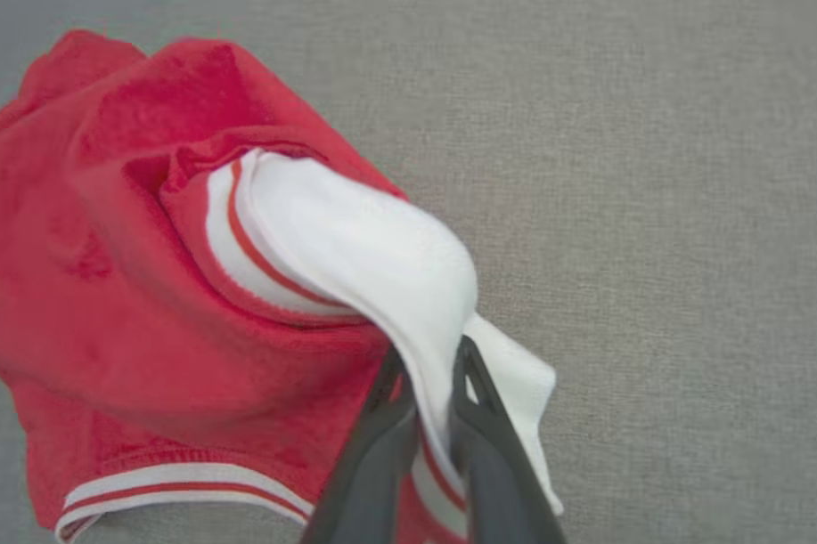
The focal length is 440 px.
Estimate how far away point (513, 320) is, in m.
0.193
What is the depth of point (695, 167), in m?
0.205
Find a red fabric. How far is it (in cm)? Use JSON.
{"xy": [161, 371], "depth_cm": 14.2}
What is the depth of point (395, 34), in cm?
24.7
